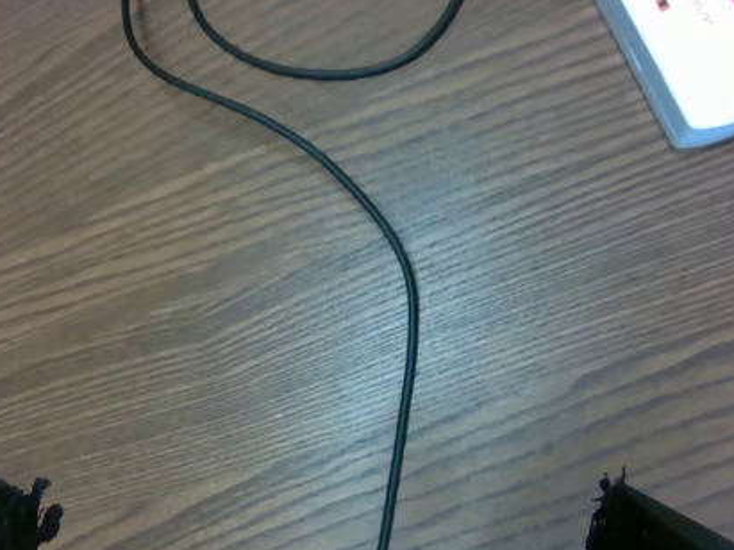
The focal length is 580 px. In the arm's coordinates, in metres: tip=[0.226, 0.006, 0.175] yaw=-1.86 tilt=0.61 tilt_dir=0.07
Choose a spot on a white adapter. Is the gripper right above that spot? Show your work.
White adapter: pixel (727, 43)
Going straight down, the gripper lands at: (411, 426)
Error right in the image ≈ 0.134 m
Error up in the image ≈ 0.158 m
Image right, in the arm's axes = (cos(yaw), sin(yaw)) = (cos(-1.86), sin(-1.86)) = (-0.285, -0.958)
Image up, in the arm's axes = (-sin(yaw), cos(yaw)) = (0.958, -0.285)
Move = error right * image right + error up * image up = 0.134 * (-0.285, -0.958) + 0.158 * (0.958, -0.285) = (0.113, -0.173) m
New position = tip + move = (0.226, 0.006) + (0.113, -0.173) = (0.339, -0.167) m
Length of the move = sqrt(0.113^2 + (-0.173)^2) = 0.207 m
Lined up (within 0.02 m)? 0.207 >= 0.02, so no
